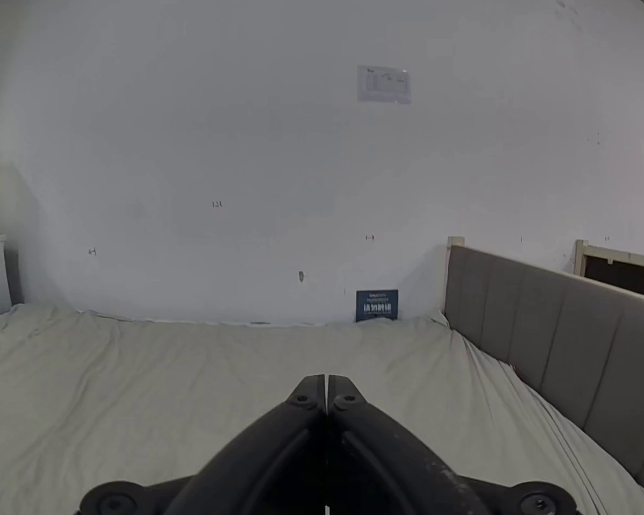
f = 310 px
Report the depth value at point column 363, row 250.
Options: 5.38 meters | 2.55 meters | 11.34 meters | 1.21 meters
1.21 meters
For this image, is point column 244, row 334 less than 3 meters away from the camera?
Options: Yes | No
Yes
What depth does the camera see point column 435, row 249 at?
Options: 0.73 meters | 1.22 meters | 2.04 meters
1.22 meters
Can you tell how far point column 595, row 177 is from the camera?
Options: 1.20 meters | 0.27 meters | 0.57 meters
1.20 meters
